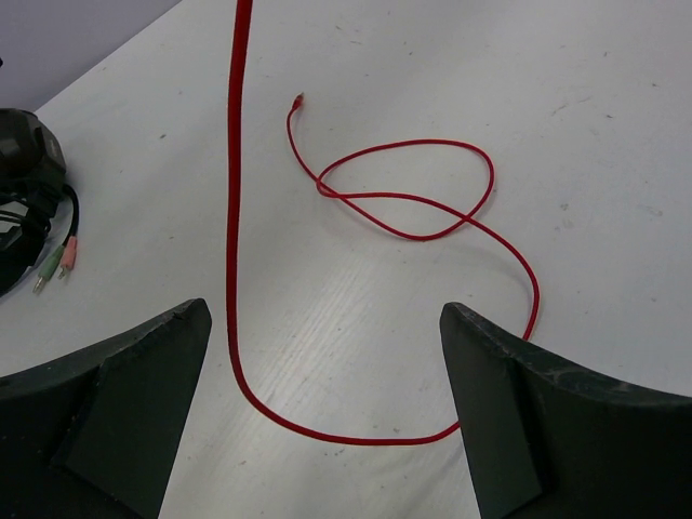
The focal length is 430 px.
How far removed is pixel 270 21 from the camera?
1.733ft

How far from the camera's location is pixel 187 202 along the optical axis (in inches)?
14.66

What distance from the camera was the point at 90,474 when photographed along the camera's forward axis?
82 mm

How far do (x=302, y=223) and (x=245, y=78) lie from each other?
0.231 meters

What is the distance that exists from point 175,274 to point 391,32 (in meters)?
0.342

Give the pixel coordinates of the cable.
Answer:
(324, 434)

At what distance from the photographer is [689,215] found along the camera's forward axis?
0.270 meters

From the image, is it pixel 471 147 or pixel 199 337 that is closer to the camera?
pixel 199 337

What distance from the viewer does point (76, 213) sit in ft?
1.288

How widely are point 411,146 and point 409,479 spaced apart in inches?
9.90

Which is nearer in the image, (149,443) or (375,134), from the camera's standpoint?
(149,443)

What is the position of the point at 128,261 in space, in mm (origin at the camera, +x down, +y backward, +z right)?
(-2, -348, -173)

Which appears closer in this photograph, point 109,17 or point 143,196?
point 143,196

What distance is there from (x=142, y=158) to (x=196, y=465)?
306mm

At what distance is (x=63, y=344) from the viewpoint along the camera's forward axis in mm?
314

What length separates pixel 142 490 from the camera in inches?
4.07

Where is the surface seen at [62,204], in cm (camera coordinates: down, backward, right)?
(-5.7, -40.5, -26.6)

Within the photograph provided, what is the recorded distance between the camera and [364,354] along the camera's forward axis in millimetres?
263
